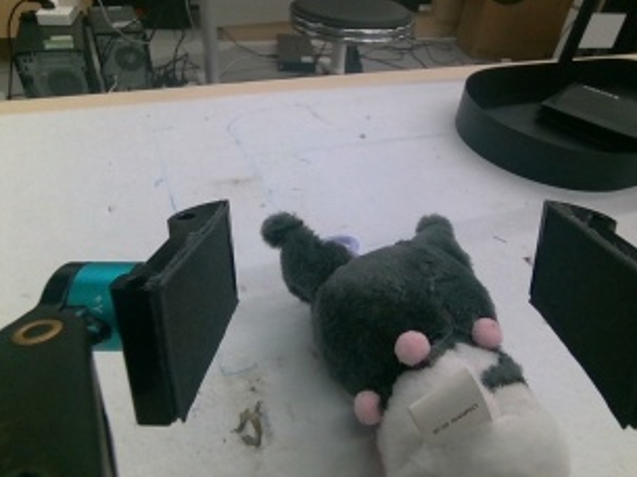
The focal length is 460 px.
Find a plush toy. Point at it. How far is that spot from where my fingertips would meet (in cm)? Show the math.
Where the fingertips would meet: at (383, 256), depth ≈ 11.4 cm
Plush toy: at (408, 329), depth ≈ 14.2 cm
Ahead = object depth - fingertip depth = 14.2 - 11.4 = 2.8 cm
Right of the fingertips ≈ 1.0 cm
Down from the fingertips ≈ 2.5 cm
Distance = sqrt(ahead^2 + right^2 + down^2) = sqrt(2.8^2 + 1.0^2 + 2.5^2) = 3.9 cm
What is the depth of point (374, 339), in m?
0.14
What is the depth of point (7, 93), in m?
1.55
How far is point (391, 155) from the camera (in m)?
0.33
